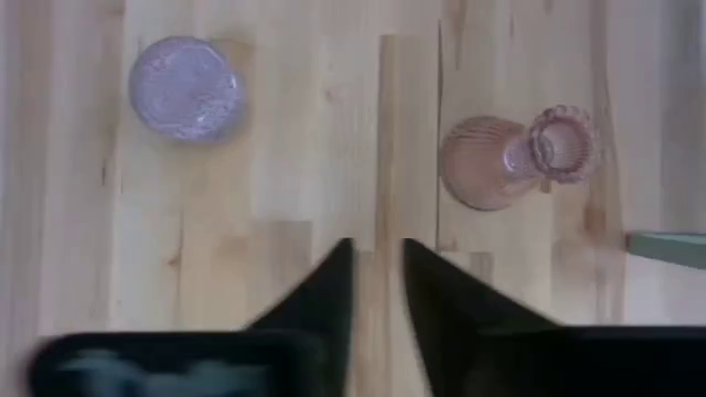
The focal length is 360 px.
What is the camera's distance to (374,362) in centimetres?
25.2

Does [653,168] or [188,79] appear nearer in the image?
[188,79]

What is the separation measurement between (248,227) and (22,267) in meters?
0.150

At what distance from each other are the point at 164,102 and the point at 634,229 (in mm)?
339

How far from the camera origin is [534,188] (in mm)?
263

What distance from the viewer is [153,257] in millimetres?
242

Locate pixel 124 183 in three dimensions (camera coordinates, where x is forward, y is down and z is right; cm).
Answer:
(24.2, -1.0, -15.5)

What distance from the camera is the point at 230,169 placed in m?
0.248

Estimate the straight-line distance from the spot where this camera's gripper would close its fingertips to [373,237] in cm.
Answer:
14.5

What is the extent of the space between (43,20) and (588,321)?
440 millimetres

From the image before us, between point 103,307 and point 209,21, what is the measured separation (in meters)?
0.208

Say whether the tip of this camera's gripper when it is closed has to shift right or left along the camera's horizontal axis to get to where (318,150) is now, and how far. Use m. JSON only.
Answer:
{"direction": "left", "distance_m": 0.034}

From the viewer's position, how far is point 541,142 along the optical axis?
0.609 ft

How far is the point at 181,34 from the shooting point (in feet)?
0.810

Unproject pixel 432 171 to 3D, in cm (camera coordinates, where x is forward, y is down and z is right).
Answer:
(25.9, -2.0, 5.8)

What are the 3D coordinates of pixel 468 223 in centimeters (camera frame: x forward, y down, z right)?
(26.0, 1.8, 8.4)

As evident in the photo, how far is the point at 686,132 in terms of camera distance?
27.5 centimetres

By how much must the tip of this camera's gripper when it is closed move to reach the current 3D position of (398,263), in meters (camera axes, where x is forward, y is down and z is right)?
(0.146, 0.027, 0.023)

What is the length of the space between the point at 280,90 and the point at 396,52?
0.088 meters

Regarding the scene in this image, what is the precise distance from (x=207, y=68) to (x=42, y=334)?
0.207 meters

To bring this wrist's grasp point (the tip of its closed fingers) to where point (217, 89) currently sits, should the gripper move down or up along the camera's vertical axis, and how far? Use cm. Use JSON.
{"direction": "up", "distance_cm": 8.2}

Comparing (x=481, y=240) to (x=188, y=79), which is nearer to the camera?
(x=188, y=79)

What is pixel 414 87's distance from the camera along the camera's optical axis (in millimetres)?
259

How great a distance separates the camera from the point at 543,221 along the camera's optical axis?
0.264 m
